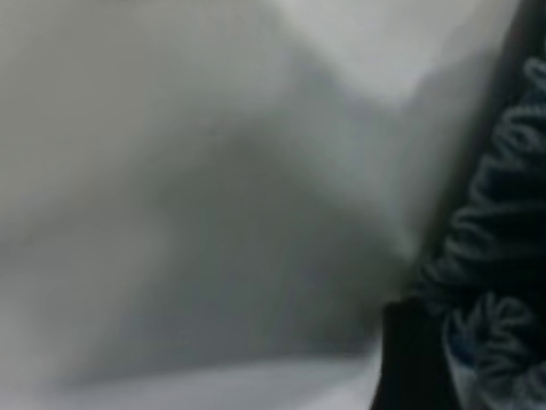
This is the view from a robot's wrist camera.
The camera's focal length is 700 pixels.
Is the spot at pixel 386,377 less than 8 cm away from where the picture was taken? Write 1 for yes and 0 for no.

0

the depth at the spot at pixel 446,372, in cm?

roughly 10.1 cm

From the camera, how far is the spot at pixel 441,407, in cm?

roughly 9.2 cm

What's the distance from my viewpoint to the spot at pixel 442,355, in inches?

roughly 4.2 in

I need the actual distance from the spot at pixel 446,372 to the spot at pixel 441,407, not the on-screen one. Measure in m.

roughly 0.010 m

